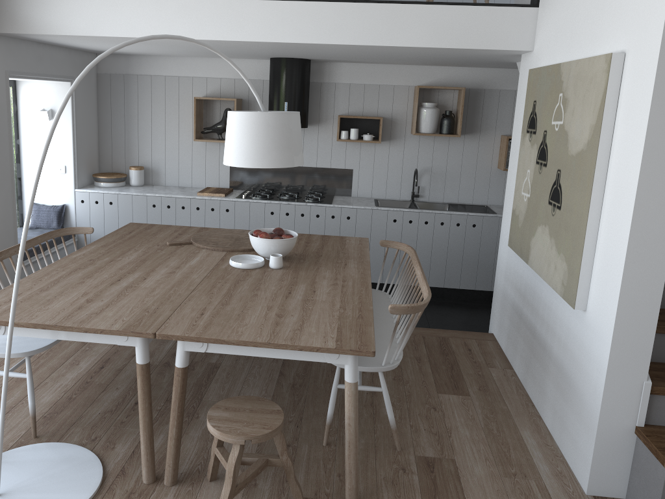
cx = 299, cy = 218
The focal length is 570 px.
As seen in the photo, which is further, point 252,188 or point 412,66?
point 252,188

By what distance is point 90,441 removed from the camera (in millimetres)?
2929

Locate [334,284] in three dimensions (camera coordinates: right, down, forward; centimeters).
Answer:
(19, 37, 320)

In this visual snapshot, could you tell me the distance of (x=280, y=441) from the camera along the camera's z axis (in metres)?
2.46

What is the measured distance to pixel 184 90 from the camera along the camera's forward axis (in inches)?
243

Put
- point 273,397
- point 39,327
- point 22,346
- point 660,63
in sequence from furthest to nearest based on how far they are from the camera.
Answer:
1. point 273,397
2. point 22,346
3. point 39,327
4. point 660,63

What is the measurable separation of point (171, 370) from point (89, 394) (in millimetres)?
536

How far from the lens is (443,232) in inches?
221

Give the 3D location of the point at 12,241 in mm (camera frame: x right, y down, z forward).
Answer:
(-2447, 193, 4887)

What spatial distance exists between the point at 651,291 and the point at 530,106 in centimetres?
165

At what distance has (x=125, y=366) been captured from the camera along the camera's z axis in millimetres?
3743

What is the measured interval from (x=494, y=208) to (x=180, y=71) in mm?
3611

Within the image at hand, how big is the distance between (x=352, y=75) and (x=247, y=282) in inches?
136

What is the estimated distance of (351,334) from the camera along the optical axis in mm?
2527

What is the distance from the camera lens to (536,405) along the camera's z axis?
3442 millimetres

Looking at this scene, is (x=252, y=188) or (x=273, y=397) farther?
(x=252, y=188)

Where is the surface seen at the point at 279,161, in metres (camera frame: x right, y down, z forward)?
(-0.10, -0.30, 3.01)

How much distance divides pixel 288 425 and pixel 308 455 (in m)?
0.28

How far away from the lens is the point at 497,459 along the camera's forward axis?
292 cm

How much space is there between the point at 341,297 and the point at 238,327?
26.3 inches

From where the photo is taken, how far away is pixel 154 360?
3841mm

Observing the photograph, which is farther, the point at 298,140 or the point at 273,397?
the point at 273,397

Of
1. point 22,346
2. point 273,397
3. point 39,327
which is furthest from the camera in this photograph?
point 273,397
